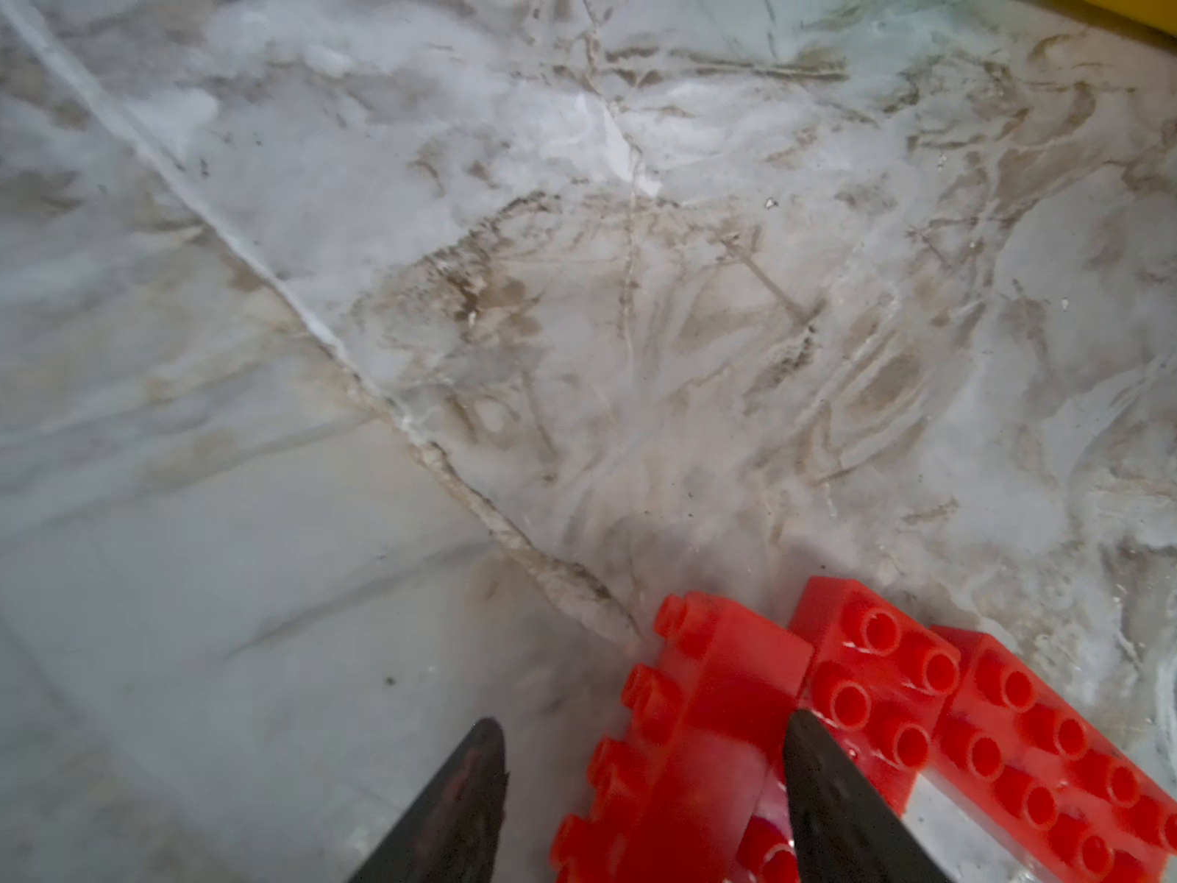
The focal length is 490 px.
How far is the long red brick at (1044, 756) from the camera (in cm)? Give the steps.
Physical size ≈ 3.0 cm
Edges: (989, 818), (1081, 717)
Size in the image = √((1081 - 989)² + (818 - 717)²) = 137 px
Distance from the camera = focal length × physical size / size in the image = 490 × 3.0 / 137 = 10.7 cm
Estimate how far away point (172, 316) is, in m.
0.112
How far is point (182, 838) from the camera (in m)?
0.098
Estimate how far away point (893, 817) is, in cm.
6.6
